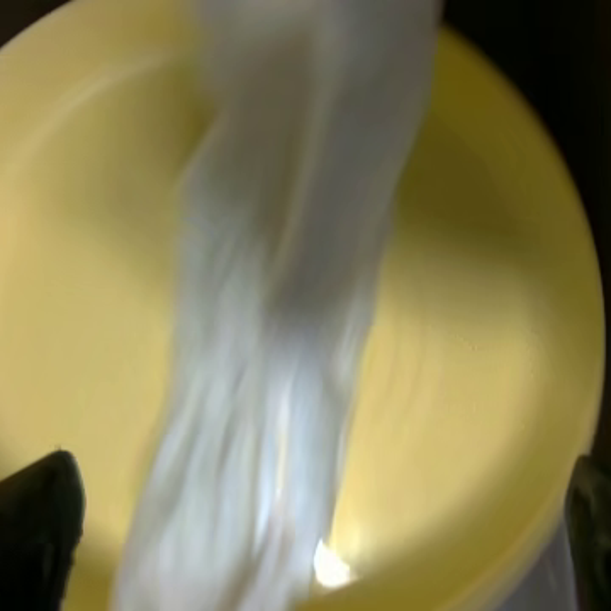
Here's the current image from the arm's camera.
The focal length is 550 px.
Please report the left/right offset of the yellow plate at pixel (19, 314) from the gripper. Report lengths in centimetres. For the yellow plate at pixel (19, 314): 8.7 centimetres left.
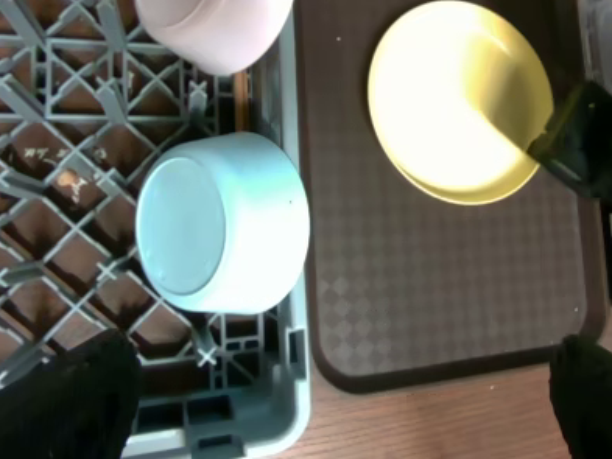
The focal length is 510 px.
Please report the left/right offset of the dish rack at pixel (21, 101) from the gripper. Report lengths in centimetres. For the dish rack at pixel (21, 101): 19.7 centimetres left.
